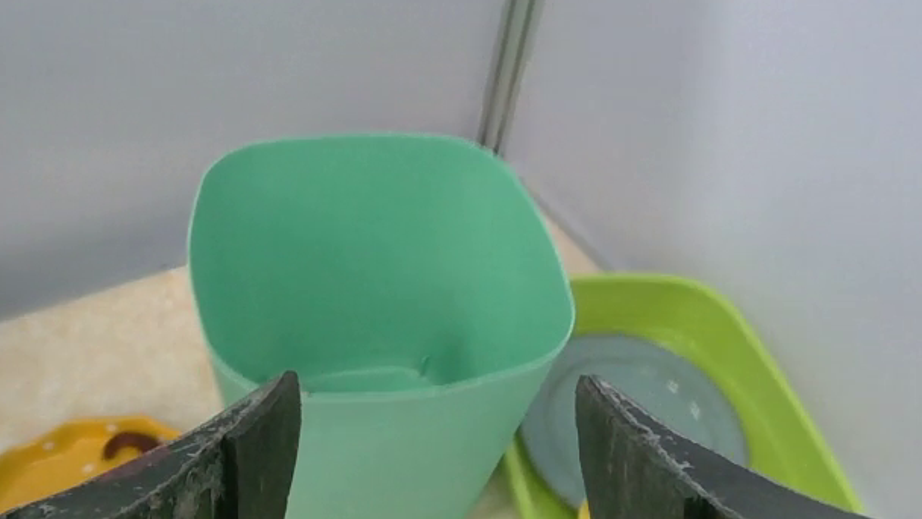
How far am I from the green bin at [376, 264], measured at the fingertips, in metres?
=> 0.395 m
